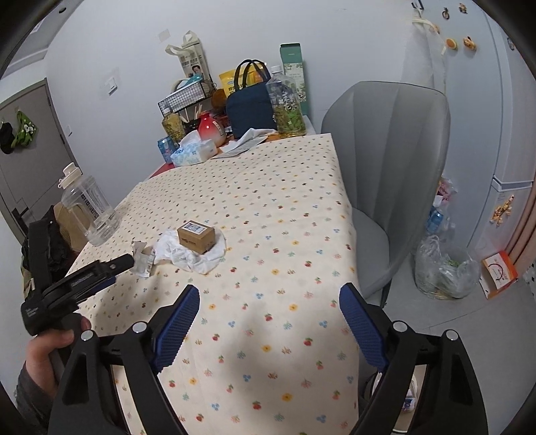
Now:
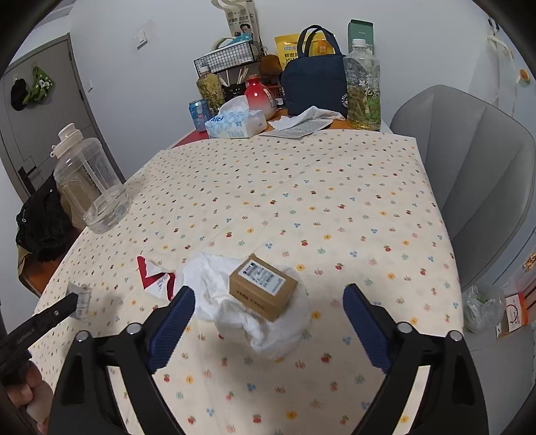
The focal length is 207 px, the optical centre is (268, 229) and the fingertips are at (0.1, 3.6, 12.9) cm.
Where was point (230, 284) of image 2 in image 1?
[179, 236]
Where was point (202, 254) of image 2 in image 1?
[168, 232]
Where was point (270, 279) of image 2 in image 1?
[198, 228]
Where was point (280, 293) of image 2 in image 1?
[203, 233]
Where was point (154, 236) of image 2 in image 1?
[139, 234]
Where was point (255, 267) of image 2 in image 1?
[191, 224]
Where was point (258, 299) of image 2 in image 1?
[191, 238]
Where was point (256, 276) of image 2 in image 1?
[191, 228]
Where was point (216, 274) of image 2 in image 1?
[175, 239]
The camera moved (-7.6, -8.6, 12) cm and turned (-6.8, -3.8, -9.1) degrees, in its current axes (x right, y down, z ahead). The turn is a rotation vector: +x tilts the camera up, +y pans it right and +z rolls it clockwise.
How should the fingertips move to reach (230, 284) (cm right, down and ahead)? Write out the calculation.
Same point in image 1: (179, 236)
Lens distortion: small
Corrected for the turn = (179, 236) rotated by (6.8, 3.8, 9.1) degrees = (196, 199)
Parallax in y = 199 - 284 = -85 px
Pixels from centre = 199 - 229 = -30 px
Depth = (focal length × move down - pixels from centre × move ahead) / parallax = (207 × (-8.6) - (-30) × 12) / (-85) = (-1780.2 - (-360)) / (-85) = -1420.2 / (-85) = 16.7 cm
Right of the camera ≈ -3.1 cm
Down from the camera ≈ 4.6 cm
From the fingertips = (right, down, depth) - fingertips = (-3.1, 4.6, 16.7) - (0.1, 3.6, 12.9) = (-3.2, 1.0, 3.8) cm
Would closing now pinch that exact spot? no
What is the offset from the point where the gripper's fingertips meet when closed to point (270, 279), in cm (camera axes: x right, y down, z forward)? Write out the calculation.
Same point in image 1: (198, 228)
Lens distortion: small
Corrected for the turn = (198, 228) rotated by (6.8, 3.8, 9.1) degrees = (215, 194)
Parallax in y = 194 - 279 = -85 px
Pixels from centre = 194 - 229 = -35 px
Depth = (focal length × move down - pixels from centre × move ahead) / parallax = (207 × (-8.6) - (-35) × 12) / (-85) = (-1780.2 - (-420)) / (-85) = -1360.2 / (-85) = 16.0 cm
Right of the camera = (x - centre x) × depth / focal length = (270 - 268) × 16.0 / 207 = 0.2 cm
Down from the camera = (y - centre y) × depth / focal length = (279 - 229) × 16.0 / 207 = 3.9 cm
From the fingertips = (right, down, depth) - fingertips = (0.2, 3.9, 16.0) - (0.1, 3.6, 12.9) = (0.1, 0.3, 3.1) cm
Would closing now pinch that exact spot? no
